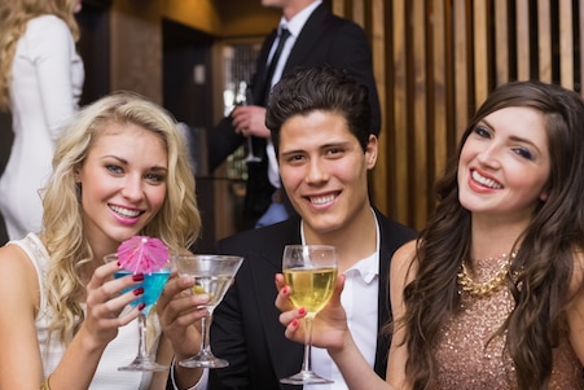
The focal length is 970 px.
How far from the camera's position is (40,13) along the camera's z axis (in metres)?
4.03

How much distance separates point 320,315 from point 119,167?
66 cm

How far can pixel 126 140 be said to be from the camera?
7.59 feet

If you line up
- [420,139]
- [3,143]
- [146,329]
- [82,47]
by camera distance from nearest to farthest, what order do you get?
1. [146,329]
2. [420,139]
3. [3,143]
4. [82,47]

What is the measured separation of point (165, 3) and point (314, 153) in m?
6.60

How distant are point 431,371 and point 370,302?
349 millimetres

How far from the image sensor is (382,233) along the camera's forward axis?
2.51 metres

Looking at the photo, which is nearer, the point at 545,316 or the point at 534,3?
the point at 545,316

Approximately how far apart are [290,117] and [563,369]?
909 millimetres

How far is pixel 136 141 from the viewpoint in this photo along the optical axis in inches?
91.0

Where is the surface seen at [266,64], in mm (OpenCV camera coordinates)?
(-115, -581, 4329)

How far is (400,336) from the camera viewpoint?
7.21 feet

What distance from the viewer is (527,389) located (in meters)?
2.04

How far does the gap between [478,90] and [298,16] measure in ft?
3.23

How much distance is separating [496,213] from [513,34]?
2.77m

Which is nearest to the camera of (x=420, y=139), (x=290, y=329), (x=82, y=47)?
(x=290, y=329)

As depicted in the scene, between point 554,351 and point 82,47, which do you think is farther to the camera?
point 82,47

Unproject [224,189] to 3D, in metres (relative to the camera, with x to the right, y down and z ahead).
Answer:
(-0.50, -0.04, 7.30)

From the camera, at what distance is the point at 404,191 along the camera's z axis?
4.79 m

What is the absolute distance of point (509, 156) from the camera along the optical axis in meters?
2.08

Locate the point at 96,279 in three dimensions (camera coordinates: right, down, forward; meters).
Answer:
(-0.36, 0.16, 1.82)

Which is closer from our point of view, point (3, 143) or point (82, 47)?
point (3, 143)

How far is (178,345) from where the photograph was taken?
209 cm
